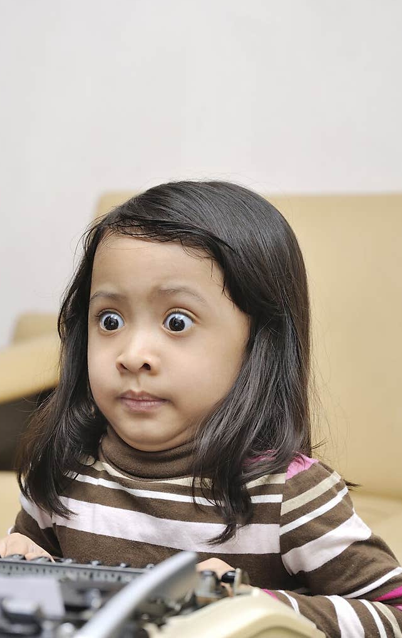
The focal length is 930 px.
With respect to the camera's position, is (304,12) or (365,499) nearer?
(365,499)

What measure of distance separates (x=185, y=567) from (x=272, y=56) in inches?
73.3

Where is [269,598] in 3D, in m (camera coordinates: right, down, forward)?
(0.04, 0.17, 0.56)

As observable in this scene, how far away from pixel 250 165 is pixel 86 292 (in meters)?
1.27

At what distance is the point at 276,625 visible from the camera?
546 mm

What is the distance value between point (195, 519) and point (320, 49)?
1502 millimetres

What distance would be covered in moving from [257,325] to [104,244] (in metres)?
0.17

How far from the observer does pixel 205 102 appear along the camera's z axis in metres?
2.26

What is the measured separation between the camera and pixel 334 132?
2.11 metres

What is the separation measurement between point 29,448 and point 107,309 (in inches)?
8.9

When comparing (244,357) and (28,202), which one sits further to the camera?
(28,202)

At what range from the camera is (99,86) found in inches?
93.6

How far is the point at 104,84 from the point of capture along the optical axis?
2373 millimetres

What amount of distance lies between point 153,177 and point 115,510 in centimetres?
151

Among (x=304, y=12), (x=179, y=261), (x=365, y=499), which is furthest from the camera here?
(x=304, y=12)

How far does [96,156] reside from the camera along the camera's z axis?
2.40 metres

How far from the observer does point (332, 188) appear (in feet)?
6.99

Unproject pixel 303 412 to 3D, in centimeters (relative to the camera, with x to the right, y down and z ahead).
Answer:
(10, 9, 92)

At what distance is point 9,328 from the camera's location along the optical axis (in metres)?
2.53

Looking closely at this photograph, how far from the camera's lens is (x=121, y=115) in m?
2.36

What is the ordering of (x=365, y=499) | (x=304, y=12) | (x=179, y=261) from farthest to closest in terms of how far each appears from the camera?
(x=304, y=12), (x=365, y=499), (x=179, y=261)

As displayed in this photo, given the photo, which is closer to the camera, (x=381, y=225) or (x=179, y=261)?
(x=179, y=261)

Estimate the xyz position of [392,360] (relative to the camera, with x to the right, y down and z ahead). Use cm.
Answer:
(34, 7, 163)
